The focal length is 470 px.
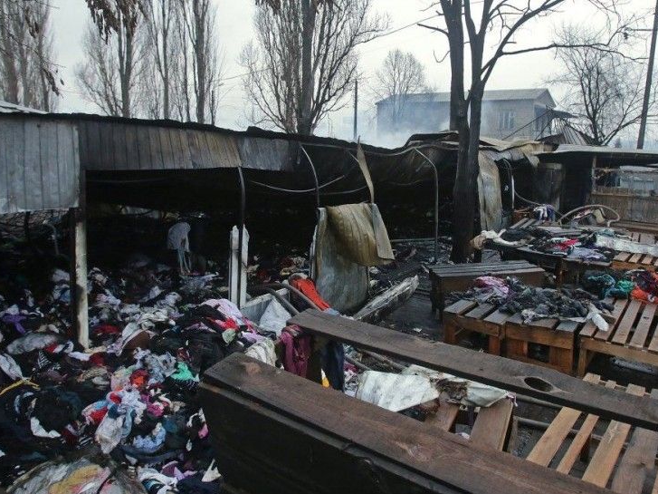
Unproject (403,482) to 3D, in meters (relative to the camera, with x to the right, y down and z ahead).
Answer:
(0.16, 0.52, 1.06)

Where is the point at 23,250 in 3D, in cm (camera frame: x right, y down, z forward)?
(-541, 6, 791)

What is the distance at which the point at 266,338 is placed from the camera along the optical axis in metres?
4.98

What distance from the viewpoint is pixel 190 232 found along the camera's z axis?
28.4 feet

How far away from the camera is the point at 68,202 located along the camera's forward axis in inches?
171

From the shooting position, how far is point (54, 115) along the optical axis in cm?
417

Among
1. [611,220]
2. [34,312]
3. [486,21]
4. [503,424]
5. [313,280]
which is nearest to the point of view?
[503,424]

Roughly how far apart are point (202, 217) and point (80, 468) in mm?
6623

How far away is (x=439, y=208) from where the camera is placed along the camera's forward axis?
12799mm

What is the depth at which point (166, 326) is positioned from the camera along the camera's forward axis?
517cm

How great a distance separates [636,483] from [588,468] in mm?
300

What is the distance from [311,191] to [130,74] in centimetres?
1574

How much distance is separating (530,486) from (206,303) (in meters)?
4.84

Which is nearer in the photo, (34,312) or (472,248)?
(34,312)

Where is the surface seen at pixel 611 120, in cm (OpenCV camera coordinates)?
(1560, -705, 2774)

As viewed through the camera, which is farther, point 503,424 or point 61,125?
point 61,125

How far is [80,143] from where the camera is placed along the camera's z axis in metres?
4.43

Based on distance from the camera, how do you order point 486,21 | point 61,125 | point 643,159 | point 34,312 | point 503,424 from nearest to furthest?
point 503,424 → point 61,125 → point 34,312 → point 486,21 → point 643,159

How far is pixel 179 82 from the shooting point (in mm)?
19584

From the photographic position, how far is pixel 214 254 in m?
9.16

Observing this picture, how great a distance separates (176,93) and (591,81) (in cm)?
2149

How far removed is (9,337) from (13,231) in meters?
6.12
